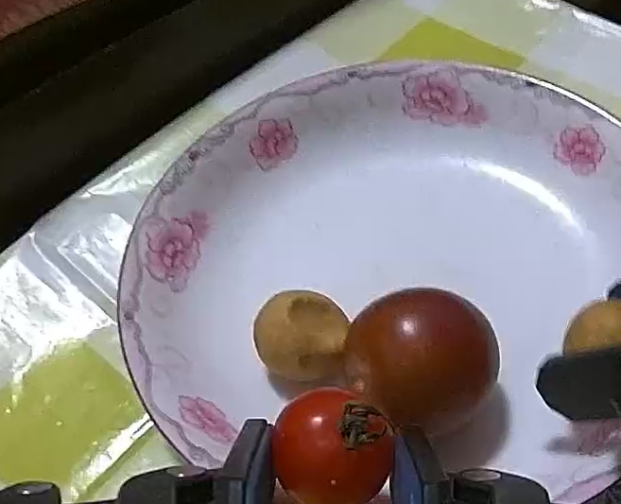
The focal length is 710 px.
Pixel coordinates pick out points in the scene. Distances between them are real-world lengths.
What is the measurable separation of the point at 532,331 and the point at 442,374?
0.173ft

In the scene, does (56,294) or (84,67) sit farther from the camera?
(84,67)

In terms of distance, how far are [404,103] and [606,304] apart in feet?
0.419

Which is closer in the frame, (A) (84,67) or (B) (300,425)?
(B) (300,425)

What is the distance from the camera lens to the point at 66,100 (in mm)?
273

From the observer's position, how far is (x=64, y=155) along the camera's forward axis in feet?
0.931

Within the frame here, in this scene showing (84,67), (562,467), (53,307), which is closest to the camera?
(562,467)

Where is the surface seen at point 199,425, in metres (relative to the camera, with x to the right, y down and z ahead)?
(-0.030, 0.047, 0.184)

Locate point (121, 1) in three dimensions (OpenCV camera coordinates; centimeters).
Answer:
(-8.0, -10.6, 27.8)

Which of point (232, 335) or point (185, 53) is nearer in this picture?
point (232, 335)

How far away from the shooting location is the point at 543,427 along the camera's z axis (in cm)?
19.0

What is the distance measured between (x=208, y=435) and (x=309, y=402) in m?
0.044

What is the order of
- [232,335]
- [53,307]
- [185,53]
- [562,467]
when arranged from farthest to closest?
[185,53] > [53,307] > [232,335] > [562,467]

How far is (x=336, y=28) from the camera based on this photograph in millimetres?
330

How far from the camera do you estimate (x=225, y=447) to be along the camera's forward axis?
0.179 meters

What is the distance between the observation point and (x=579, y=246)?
22.7 cm

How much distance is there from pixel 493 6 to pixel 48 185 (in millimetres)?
231

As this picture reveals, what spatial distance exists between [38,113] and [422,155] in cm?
15.4

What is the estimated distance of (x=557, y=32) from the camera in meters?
0.316

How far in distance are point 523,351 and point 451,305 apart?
4.3 cm

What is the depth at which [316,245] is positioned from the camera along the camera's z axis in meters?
0.245

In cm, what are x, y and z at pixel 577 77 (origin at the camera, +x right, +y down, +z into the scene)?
(12.0, -8.0, 29.5)

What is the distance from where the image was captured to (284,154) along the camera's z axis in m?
0.261
